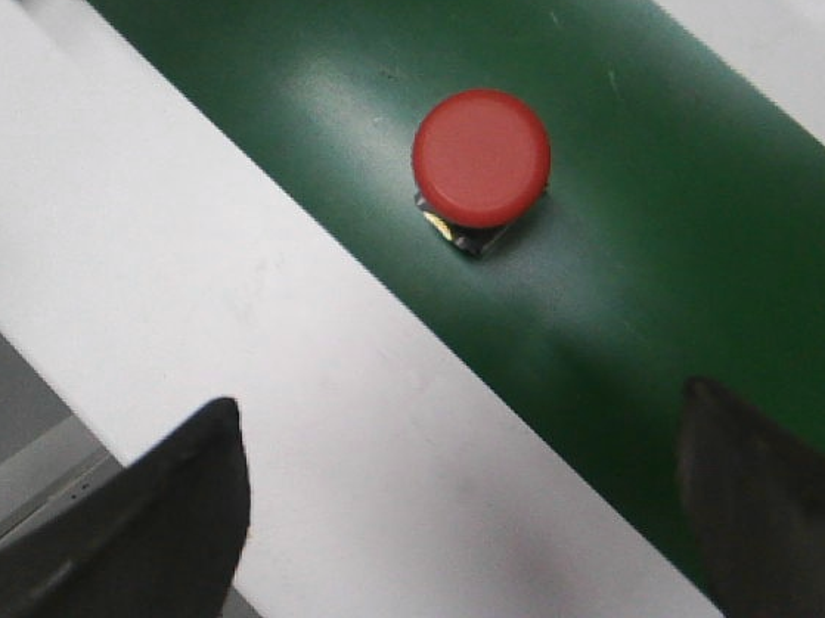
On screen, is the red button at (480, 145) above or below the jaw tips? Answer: The red button at (480, 145) appears above the jaw tips in the image.
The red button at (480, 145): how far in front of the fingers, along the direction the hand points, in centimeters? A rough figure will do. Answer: Around 8 cm forward.
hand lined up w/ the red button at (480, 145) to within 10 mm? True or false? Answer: false
